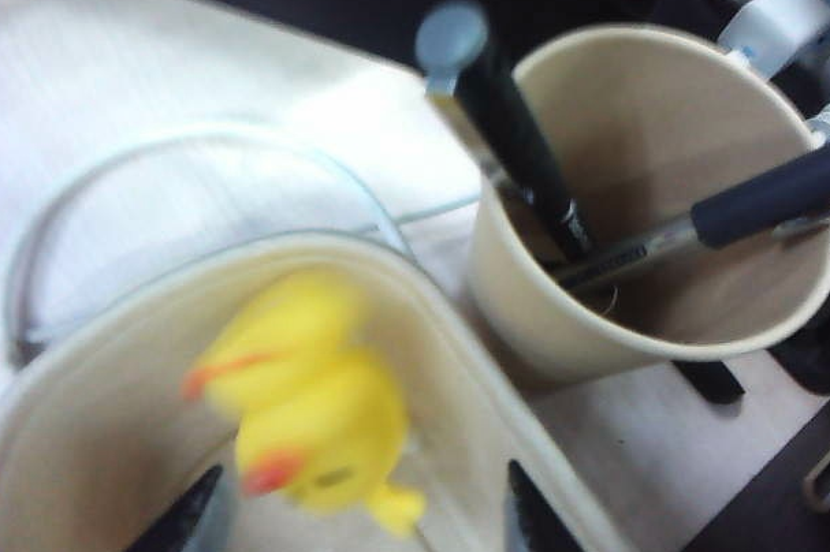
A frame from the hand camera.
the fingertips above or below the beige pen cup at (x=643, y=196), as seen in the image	Below
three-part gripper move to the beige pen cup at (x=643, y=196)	Right by 63 mm, then up by 3 mm, then forward by 84 mm
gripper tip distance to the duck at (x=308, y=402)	60 mm
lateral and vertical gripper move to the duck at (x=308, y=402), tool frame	Left by 22 mm, then down by 33 mm
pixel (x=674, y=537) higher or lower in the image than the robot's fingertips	Lower
